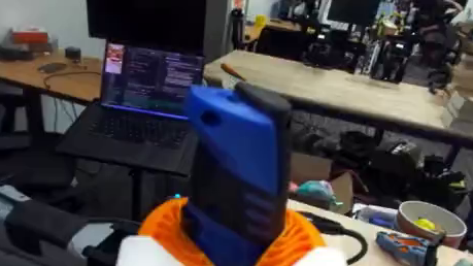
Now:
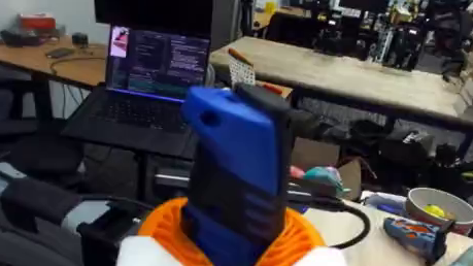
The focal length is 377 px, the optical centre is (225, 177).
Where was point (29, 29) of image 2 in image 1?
[21, 43]
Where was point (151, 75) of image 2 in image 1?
[147, 92]
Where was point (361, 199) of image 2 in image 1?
[353, 212]
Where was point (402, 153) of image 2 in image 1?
[391, 163]
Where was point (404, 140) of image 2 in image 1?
[393, 151]
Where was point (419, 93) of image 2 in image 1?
[407, 105]
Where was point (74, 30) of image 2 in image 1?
[67, 44]
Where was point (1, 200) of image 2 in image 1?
[6, 224]
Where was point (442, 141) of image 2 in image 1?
[430, 152]
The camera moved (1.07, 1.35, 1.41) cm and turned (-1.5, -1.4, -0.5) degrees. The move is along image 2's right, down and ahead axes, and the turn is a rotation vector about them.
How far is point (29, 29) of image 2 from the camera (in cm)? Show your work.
Match in image 1: (21, 43)
Lens distortion: small
With the camera's turn undone = (21, 43) rotated by (1.5, 1.4, 0.5) degrees = (32, 32)
Shift in x = 32 - 29 = 3 px, too small to triangulate
Estimated depth ≈ 202.1 cm
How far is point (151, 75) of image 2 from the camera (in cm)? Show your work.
Match in image 1: (147, 92)
Lens distortion: small
With the camera's turn undone = (147, 92) rotated by (1.5, 1.4, 0.5) degrees = (157, 81)
Shift in x = 157 - 151 = 6 px, too small to triangulate
Estimated depth ≈ 110.2 cm
